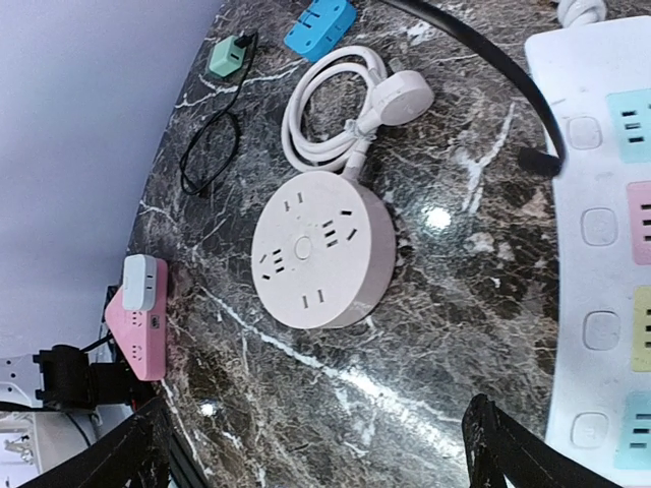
A robot must reject the incorrect claim about distance to the camera. Which does it reject: the white plug adapter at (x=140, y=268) is nearer or the white power strip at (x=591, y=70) is nearer? the white plug adapter is nearer
Counting everything to the gripper's right as seen by the camera, is the white plug adapter one of the things counted? no
In a horizontally flipped copy of this photo, which side would the white power strip be on compared with the white plug adapter, right or left? left
To crop the white plug adapter out of the photo while keeping the white power strip, which edge should you trim from: bottom or top? bottom
Would the camera flash's light be weaker by the time it reached the white plug adapter than at the white power strip? yes
Say the white power strip is blown leftward. Does it drift toward the edge or the middle of the image? the middle
